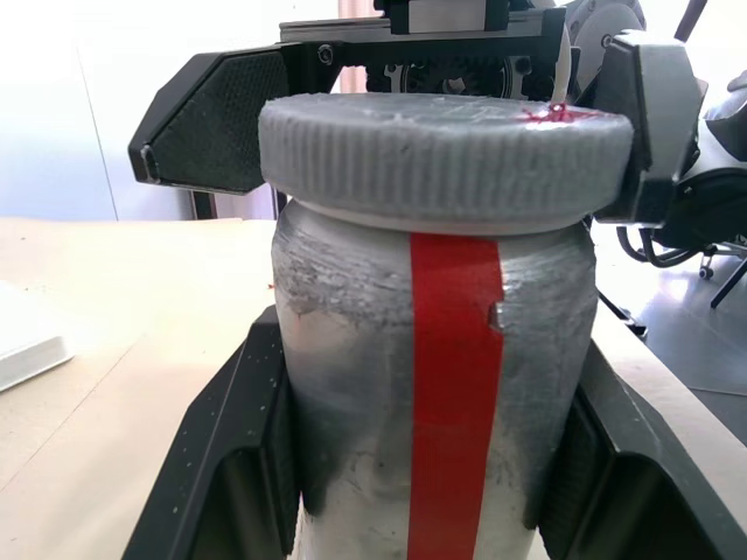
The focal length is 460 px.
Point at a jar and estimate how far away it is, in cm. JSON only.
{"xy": [438, 384], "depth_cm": 5.6}
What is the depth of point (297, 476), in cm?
7.1
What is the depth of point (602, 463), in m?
0.058
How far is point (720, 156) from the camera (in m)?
0.255
